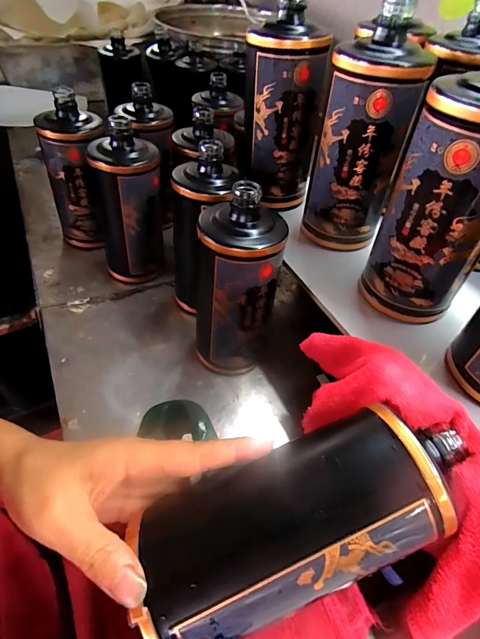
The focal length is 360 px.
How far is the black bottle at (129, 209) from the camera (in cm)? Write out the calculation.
Edge pixels: (115, 114), (147, 281)
Physical span ≈ 21.9 cm
Span in the image = √((147 - 115)² + (281 - 114)²) = 170 px
Distance = focal length × physical span / span in the image = 360 × 21.9 / 170 = 46.4 cm
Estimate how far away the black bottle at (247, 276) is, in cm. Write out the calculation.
Edge pixels: (241, 180), (240, 373)
Physical span ≈ 19.2 cm
Span in the image = √((241 - 240)² + (373 - 180)²) = 193 px
Distance = focal length × physical span / span in the image = 360 × 19.2 / 193 = 35.8 cm
